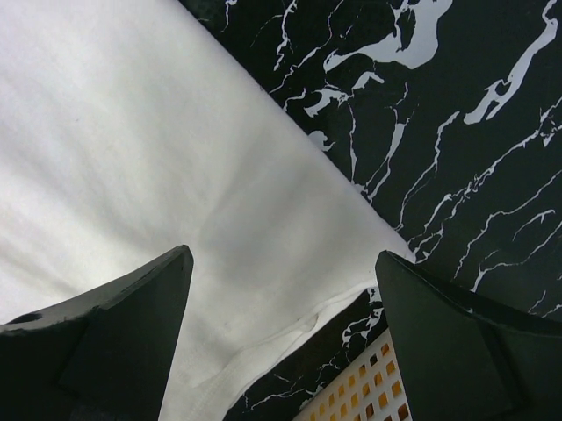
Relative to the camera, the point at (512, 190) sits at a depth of 185 millimeters.
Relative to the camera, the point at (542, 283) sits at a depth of 224 millimeters.
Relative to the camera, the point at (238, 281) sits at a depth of 191 millimeters.
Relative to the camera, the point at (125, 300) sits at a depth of 90 millimeters.
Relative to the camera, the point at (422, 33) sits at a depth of 141 millimeters.
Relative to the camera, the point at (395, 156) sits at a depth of 166 millimeters.
